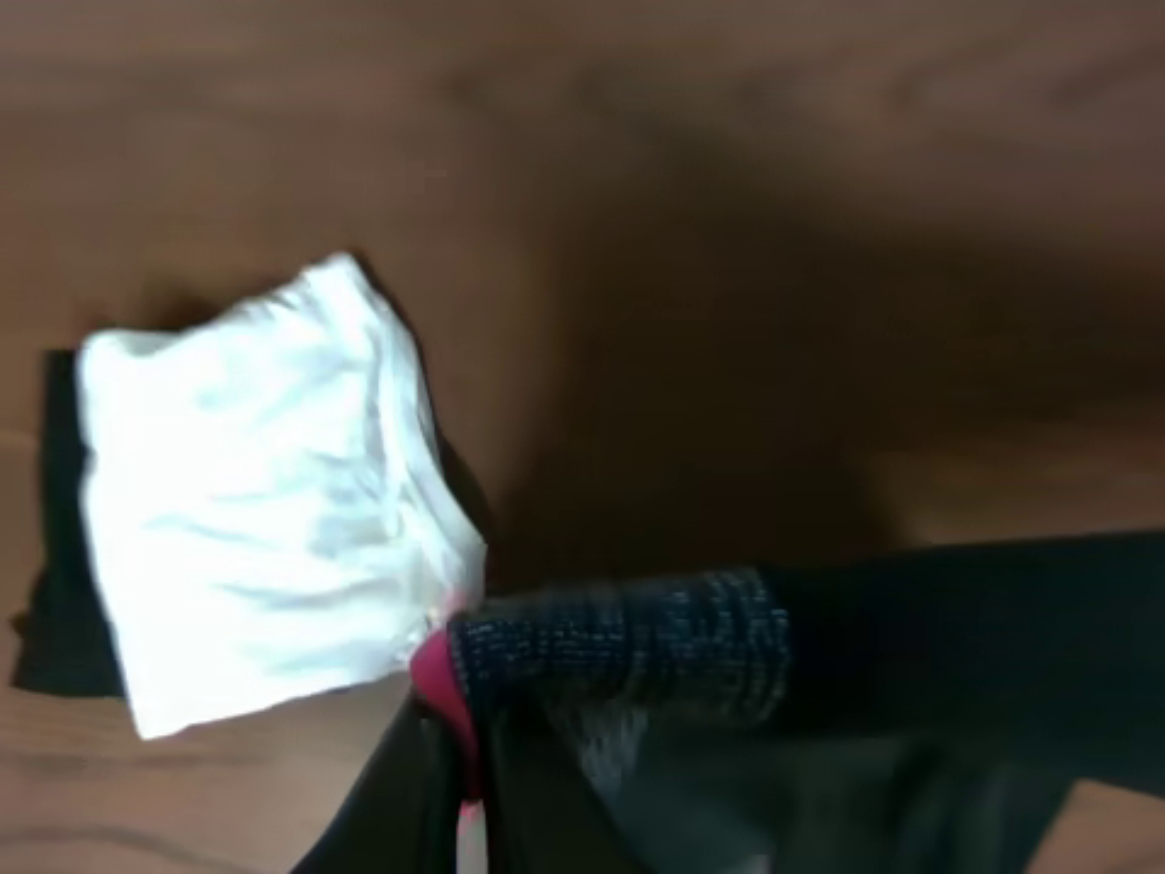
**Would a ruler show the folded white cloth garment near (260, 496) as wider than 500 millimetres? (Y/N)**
N.

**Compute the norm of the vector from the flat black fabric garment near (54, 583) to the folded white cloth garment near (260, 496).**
130 millimetres.

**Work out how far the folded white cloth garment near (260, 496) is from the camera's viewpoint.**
418 millimetres.

